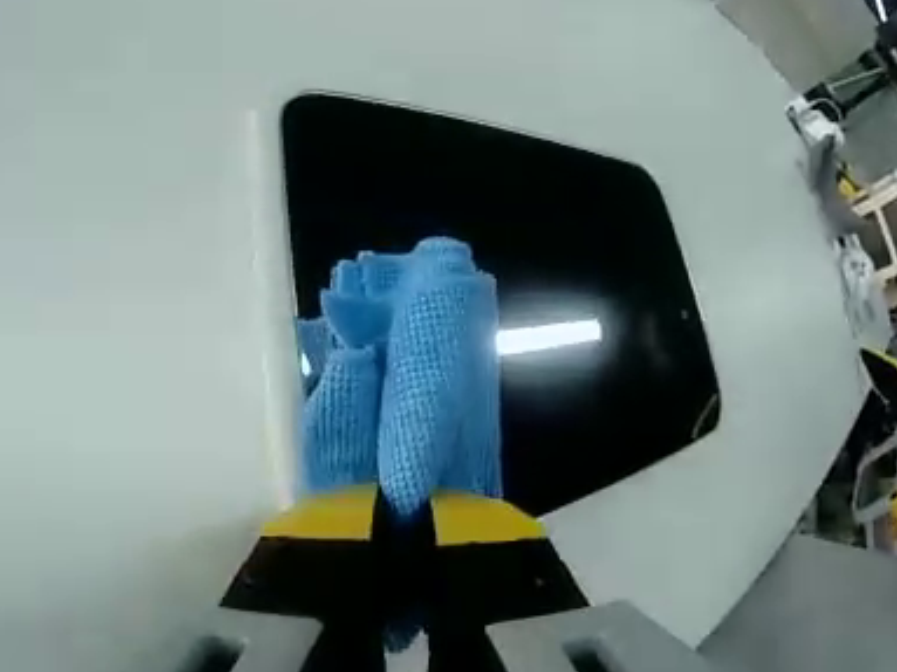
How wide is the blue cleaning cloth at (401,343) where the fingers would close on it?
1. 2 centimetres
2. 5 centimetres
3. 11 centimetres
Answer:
2. 5 centimetres
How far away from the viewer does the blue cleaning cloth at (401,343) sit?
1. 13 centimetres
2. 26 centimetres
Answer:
1. 13 centimetres
